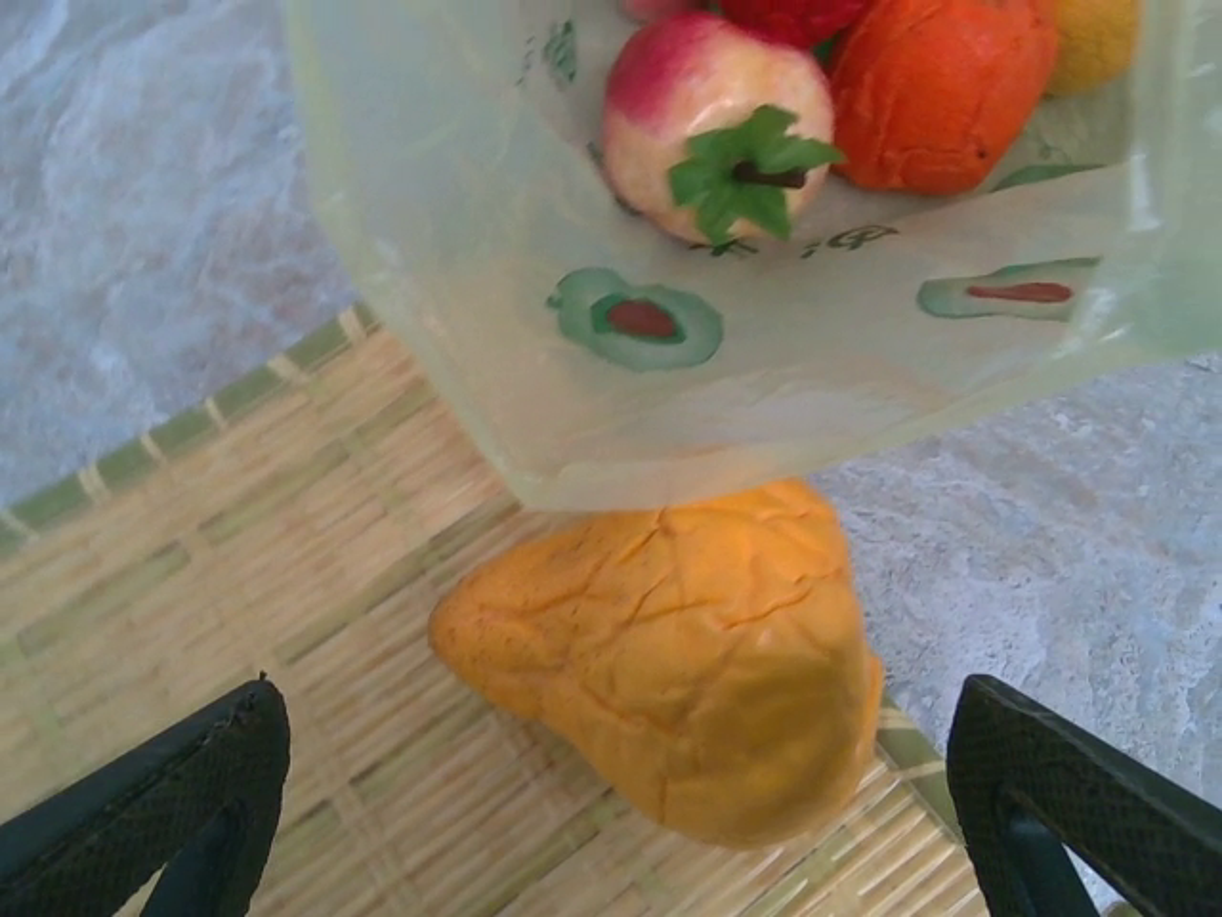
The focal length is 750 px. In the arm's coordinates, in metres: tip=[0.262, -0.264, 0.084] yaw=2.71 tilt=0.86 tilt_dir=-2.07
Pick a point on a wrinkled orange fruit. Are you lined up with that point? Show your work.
Wrinkled orange fruit: at (669, 669)
Going straight down, the gripper lands at: (609, 727)
Gap right in the picture ≈ 0.009 m
Gap up in the picture ≈ 0.007 m
Picture right, in the arm's axes = (cos(yaw), sin(yaw)) = (cos(2.71), sin(2.71)) = (-0.908, 0.418)
Picture up, in the arm's axes = (-sin(yaw), cos(yaw)) = (-0.418, -0.908)
Move = gap right × picture right + gap up × picture up = 0.009 × (-0.908, 0.418) + 0.007 × (-0.418, -0.908) = (-0.011, -0.003) m
Goal = tip + move = (0.262, -0.264) + (-0.011, -0.003) = (0.251, -0.267) m
Length of the move = √((-0.011)² + (-0.003)²) = 0.011 m
Lined up (within 0.02 m)? 0.011 < 0.02, so yes
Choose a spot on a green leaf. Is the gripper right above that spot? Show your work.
Green leaf: at (724, 186)
Going straight down, the gripper lands at: (609, 727)
Gap right in the picture ≈ 0.030 m
Gap up in the picture ≈ 0.125 m
Picture right, in the arm's axes = (cos(yaw), sin(yaw)) = (cos(2.71), sin(2.71)) = (-0.908, 0.418)
Picture up, in the arm's axes = (-sin(yaw), cos(yaw)) = (-0.418, -0.908)
Move = gap right × picture right + gap up × picture up = 0.030 × (-0.908, 0.418) + 0.125 × (-0.418, -0.908) = (-0.079, -0.101) m
Goal = tip + move = (0.262, -0.264) + (-0.079, -0.101) = (0.183, -0.365) m
Length of the move = √((-0.079)² + (-0.101)²) = 0.128 m
Lined up (within 0.02 m)? 0.128 ≥ 0.02, so no
